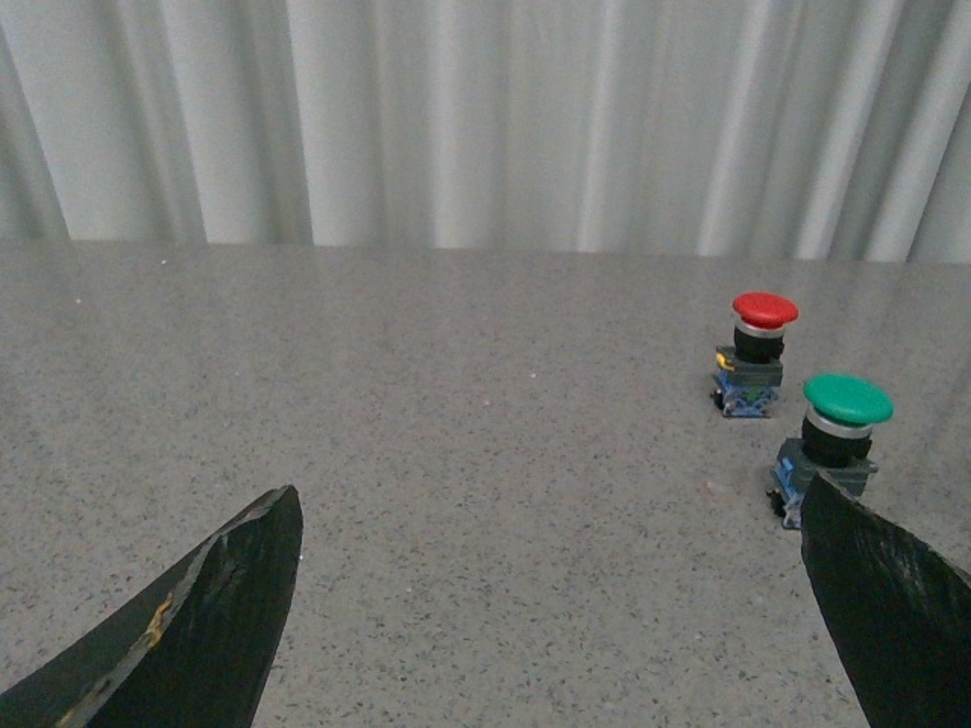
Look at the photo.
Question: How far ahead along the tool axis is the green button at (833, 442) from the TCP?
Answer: About 15.2 centimetres.

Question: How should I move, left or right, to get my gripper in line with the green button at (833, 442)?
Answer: Right.

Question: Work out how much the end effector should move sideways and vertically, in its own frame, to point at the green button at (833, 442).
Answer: Right 15.6 centimetres, then down 10.1 centimetres.

